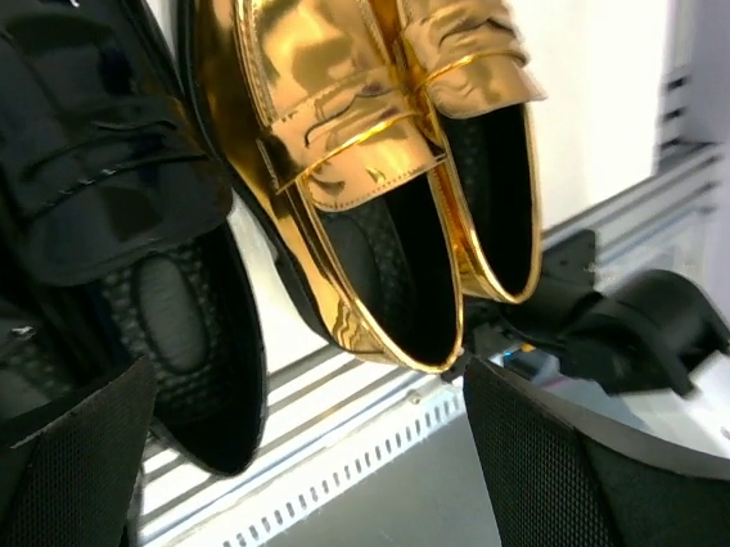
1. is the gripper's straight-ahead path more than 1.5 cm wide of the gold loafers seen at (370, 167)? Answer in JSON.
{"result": true}
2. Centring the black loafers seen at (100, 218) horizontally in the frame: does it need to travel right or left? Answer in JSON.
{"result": "right"}
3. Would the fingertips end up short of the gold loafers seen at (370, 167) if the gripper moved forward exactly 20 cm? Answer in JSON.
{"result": false}
